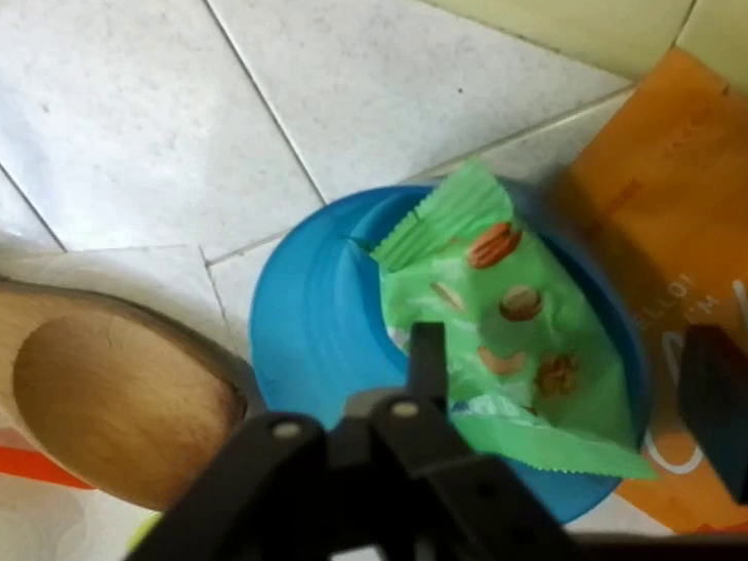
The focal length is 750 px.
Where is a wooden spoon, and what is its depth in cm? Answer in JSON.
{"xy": [120, 398], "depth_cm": 29.5}
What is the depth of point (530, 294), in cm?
19.0
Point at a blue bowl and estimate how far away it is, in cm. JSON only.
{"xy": [325, 354], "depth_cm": 25.9}
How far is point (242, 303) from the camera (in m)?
0.28
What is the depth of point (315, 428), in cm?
11.8
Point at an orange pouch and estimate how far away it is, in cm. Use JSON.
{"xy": [740, 244], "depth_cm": 22.2}
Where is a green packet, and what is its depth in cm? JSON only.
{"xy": [475, 277], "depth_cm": 18.8}
